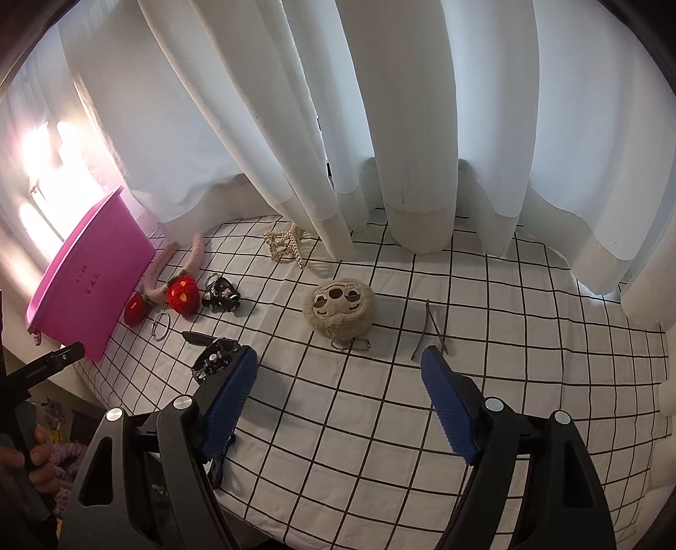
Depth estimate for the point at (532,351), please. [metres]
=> About 0.210 metres.
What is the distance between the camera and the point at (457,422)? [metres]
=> About 0.072 metres.
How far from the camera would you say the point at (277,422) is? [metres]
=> About 0.235 metres.
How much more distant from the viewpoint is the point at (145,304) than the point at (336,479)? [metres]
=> About 0.177 metres.
